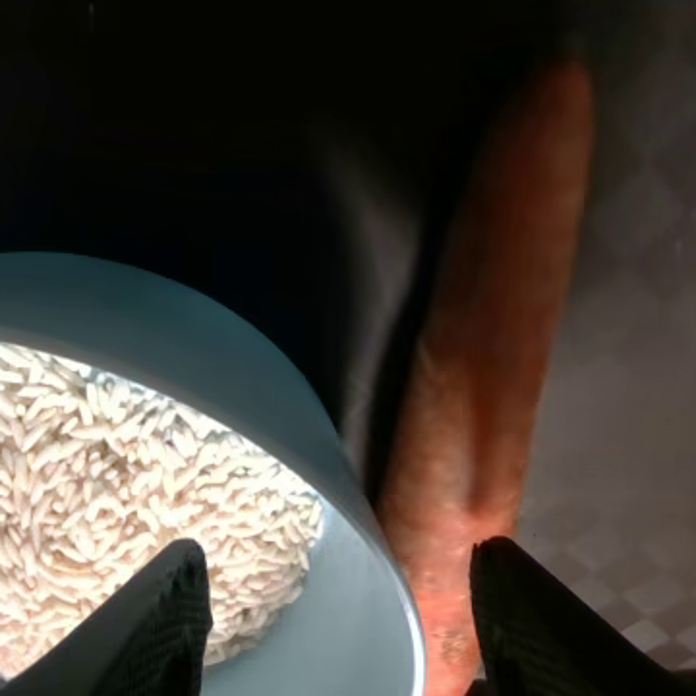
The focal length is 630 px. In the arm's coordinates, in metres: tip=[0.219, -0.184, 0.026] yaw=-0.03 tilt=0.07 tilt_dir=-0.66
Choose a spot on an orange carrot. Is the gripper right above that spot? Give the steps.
Orange carrot: pixel (449, 501)
Spot straight below the gripper: (327, 436)
Gap right in the image ≈ 0.021 m
Gap up in the image ≈ 0.000 m
Image right, in the arm's axes = (cos(yaw), sin(yaw)) = (cos(-0.03), sin(-0.03)) = (1.000, -0.030)
Image up, in the arm's axes = (-sin(yaw), cos(yaw)) = (0.030, 1.000)
Move = gap right × image right + gap up × image up = 0.021 × (1.000, -0.030) + 0.000 × (0.030, 1.000) = (0.021, -0.001) m
New position = tip + move = (0.219, -0.184) + (0.021, -0.001) = (0.240, -0.185) m
Distance to move = √(0.021² + (-0.001)²) = 0.021 m
Lined up (within 0.02 m)? 0.021 ≥ 0.02, so no
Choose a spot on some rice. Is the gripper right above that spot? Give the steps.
Rice: pixel (16, 472)
Spot straight below the gripper: (327, 436)
Gap right in the image ≈ -0.056 m
Gap up in the image ≈ 0.001 m
Image right, in the arm's axes = (cos(yaw), sin(yaw)) = (cos(-0.03), sin(-0.03)) = (1.000, -0.030)
Image up, in the arm's axes = (-sin(yaw), cos(yaw)) = (0.030, 1.000)
Move = gap right × image right + gap up × image up = -0.056 × (1.000, -0.030) + 0.001 × (0.030, 1.000) = (-0.056, 0.003) m
New position = tip + move = (0.219, -0.184) + (-0.056, 0.003) = (0.163, -0.181) m
Distance to move = √((-0.056)² + 0.003²) = 0.056 m
Lined up (within 0.02 m)? 0.056 ≥ 0.02, so no
